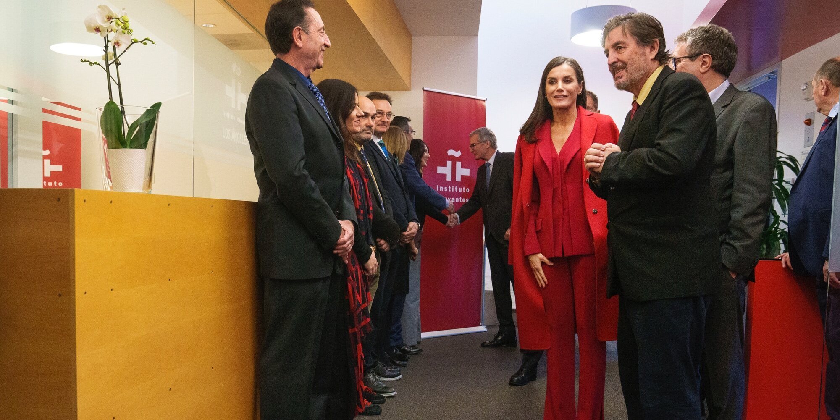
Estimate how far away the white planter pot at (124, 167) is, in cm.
156.2
